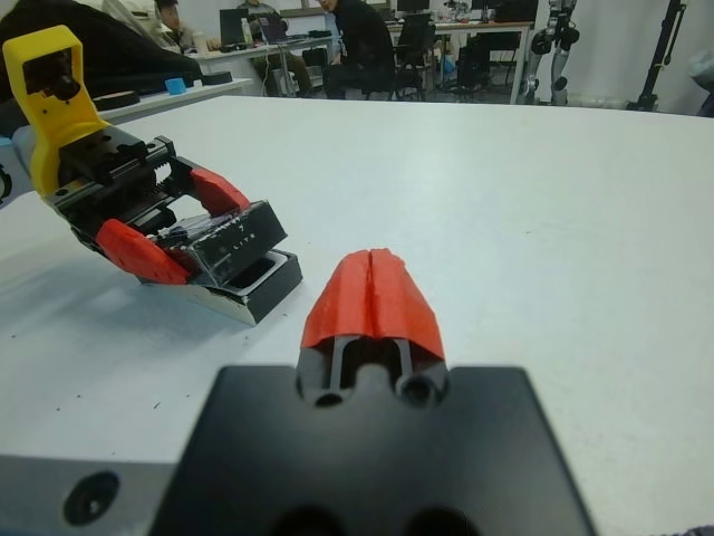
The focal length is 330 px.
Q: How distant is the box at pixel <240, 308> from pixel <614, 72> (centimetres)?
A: ~328.6cm.
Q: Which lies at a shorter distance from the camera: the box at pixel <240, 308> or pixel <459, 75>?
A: The box at pixel <240, 308>.
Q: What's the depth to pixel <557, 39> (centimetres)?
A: ~202.9cm.
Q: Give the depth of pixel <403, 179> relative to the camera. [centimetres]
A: ~36.4cm.
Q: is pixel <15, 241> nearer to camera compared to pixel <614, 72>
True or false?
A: True.
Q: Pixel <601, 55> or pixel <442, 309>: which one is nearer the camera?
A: Pixel <442, 309>.
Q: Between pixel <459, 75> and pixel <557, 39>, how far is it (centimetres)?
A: ~107.6cm.
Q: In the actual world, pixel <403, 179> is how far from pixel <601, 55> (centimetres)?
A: ~304.1cm.
